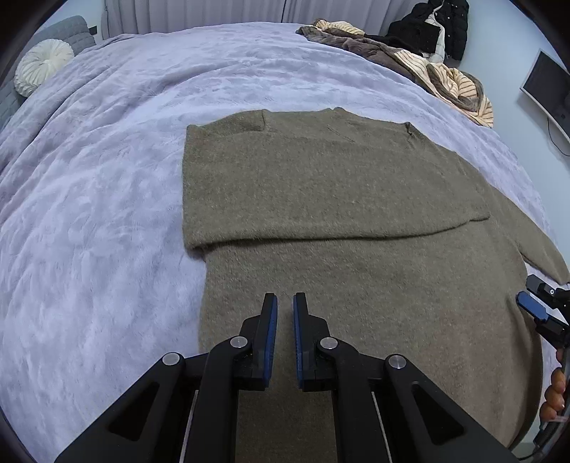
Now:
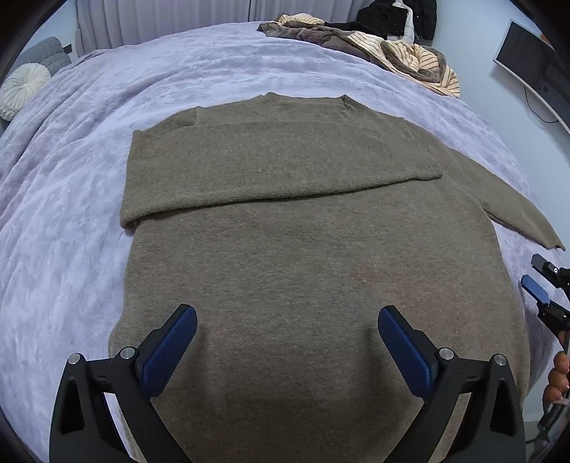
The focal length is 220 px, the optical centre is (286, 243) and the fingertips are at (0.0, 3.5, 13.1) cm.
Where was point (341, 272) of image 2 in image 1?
[433, 317]
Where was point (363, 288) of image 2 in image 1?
[448, 331]
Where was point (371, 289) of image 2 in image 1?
[453, 331]
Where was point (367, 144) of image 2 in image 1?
[435, 181]
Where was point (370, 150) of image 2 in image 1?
[438, 188]
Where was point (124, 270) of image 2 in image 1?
[198, 308]
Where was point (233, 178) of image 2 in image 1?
[328, 207]
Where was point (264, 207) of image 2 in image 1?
[367, 247]
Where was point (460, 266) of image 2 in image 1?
[504, 306]
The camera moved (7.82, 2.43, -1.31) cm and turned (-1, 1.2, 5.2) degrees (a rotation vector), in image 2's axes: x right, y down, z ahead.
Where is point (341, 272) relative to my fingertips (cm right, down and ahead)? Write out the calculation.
In image 1: (433, 317)
Lens distortion: too large to triangulate
Depth ≈ 15.4 cm
Right of the camera = (x − centre x) × depth / focal length = (341 − 286) × 15.4 / 220 = 3.9 cm
Down from the camera = (y − centre y) × depth / focal length = (272 − 243) × 15.4 / 220 = 2.0 cm
Offset = (right, down, depth) − fingertips = (3.9, 2.0, 15.4) − (0.0, 3.5, 13.1) = (3.9, -1.5, 2.3) cm
Is that point where the fingertips would close? no
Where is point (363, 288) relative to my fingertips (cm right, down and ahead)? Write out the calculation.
In image 1: (448, 331)
Lens distortion: too large to triangulate
Depth ≈ 14.9 cm
Right of the camera ≈ 5.5 cm
Down from the camera ≈ 3.3 cm
Offset = (right, down, depth) − fingertips = (5.5, 3.3, 14.9) − (0.0, 3.5, 13.1) = (5.5, -0.2, 1.8) cm
Is that point where the fingertips would close? no
